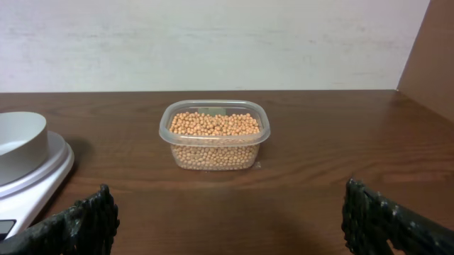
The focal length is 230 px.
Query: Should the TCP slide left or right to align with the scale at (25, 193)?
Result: left
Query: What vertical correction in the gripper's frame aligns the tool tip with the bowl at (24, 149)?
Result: 62 millimeters down
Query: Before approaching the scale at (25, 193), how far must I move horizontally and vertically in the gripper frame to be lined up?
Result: 243 millimeters to the left, 119 millimeters down
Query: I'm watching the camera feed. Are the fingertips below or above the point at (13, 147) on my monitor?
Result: below
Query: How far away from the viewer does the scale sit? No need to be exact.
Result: 277 millimeters
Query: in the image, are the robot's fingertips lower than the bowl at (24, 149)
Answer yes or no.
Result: yes
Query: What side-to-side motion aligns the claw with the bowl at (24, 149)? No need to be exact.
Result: 230 millimeters to the left
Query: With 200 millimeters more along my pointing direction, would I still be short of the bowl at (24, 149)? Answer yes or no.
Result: no
